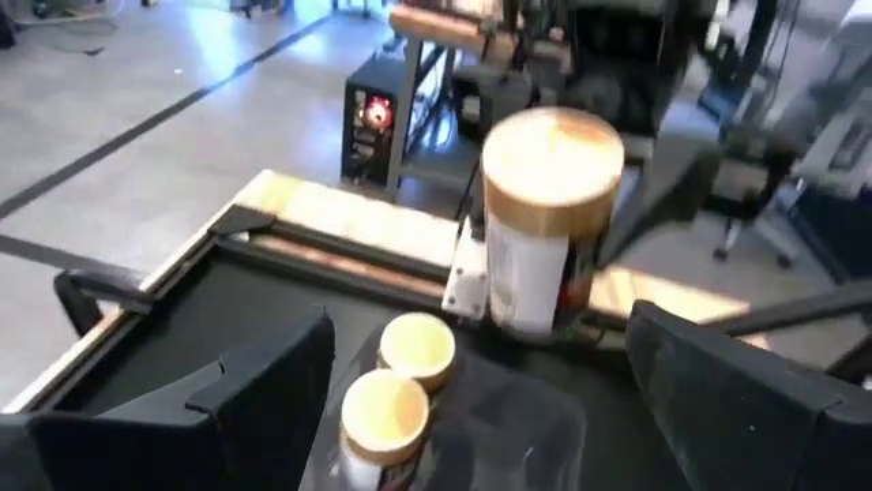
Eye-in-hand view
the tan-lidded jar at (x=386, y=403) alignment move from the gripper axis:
Left 4.7 cm, down 14.5 cm
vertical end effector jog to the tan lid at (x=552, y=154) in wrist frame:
Up 2.9 cm
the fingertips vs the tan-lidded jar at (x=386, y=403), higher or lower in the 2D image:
Higher
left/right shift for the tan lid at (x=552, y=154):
Right 3.8 cm
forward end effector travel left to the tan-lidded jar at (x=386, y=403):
14.9 cm
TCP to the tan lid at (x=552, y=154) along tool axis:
9.7 cm
